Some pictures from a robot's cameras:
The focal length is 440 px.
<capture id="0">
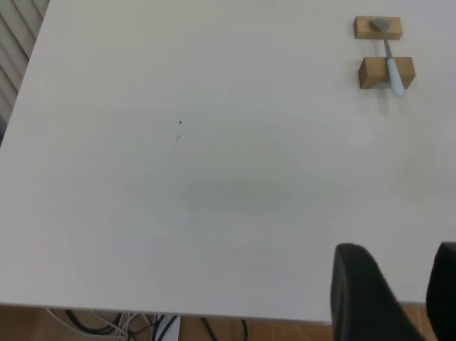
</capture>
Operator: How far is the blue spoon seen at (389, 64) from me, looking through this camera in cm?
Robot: 54.1 centimetres.
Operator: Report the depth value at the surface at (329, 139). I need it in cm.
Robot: 53.5 centimetres.
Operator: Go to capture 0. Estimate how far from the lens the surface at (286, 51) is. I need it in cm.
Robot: 59.3 centimetres.
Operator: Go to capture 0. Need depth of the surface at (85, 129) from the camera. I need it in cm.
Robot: 54.5 centimetres.
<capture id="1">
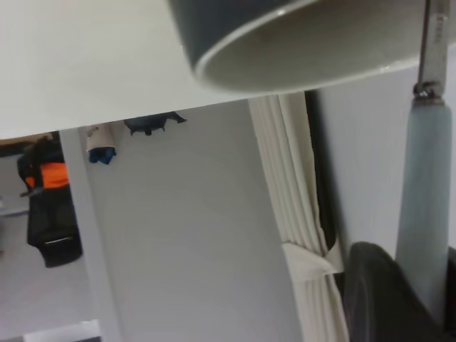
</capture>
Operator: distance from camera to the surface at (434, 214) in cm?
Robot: 10.1 centimetres.
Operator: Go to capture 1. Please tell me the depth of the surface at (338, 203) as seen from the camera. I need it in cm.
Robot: 113.9 centimetres.
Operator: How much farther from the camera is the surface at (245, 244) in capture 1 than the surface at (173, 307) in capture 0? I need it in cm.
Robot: 100.8 centimetres.
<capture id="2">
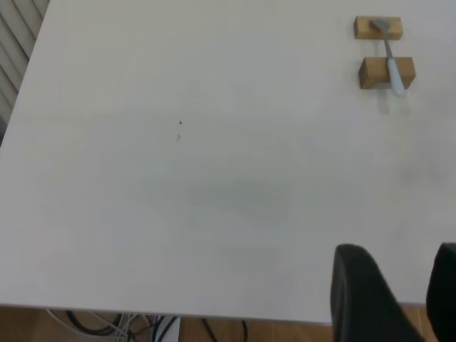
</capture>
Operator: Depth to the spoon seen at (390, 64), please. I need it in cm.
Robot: 54.1 centimetres.
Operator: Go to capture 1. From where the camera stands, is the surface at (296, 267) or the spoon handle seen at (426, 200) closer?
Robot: The spoon handle seen at (426, 200).
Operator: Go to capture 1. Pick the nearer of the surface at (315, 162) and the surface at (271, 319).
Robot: The surface at (315, 162).
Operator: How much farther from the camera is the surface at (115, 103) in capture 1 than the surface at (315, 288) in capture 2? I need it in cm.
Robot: 7.3 centimetres.
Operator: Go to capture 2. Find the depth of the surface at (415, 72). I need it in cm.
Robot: 57.5 centimetres.
